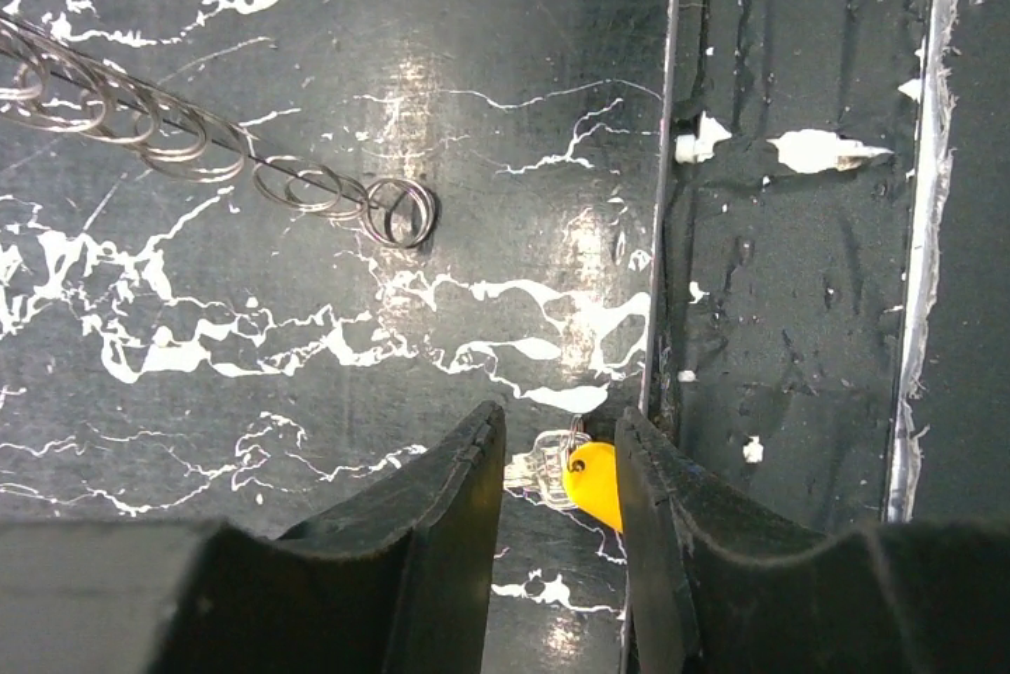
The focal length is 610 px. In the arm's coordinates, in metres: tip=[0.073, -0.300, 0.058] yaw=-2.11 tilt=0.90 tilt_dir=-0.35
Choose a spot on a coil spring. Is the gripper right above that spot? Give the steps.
Coil spring: pixel (18, 101)
Where the gripper would land: (591, 399)
Offset right in the image: about -0.239 m
Offset up in the image: about 0.118 m
Image right, in the arm's axes = (cos(yaw), sin(yaw)) = (cos(-2.11), sin(-2.11)) = (-0.513, -0.858)
Image up, in the arm's axes = (-sin(yaw), cos(yaw)) = (0.858, -0.513)
Move = offset right * image right + offset up * image up = -0.239 * (-0.513, -0.858) + 0.118 * (0.858, -0.513) = (0.224, 0.145) m
New position = tip + move = (0.073, -0.300) + (0.224, 0.145) = (0.297, -0.155) m
Length of the move = sqrt(0.224^2 + 0.145^2) = 0.267 m
Lined up (within 0.02 m)? 0.267 >= 0.02, so no
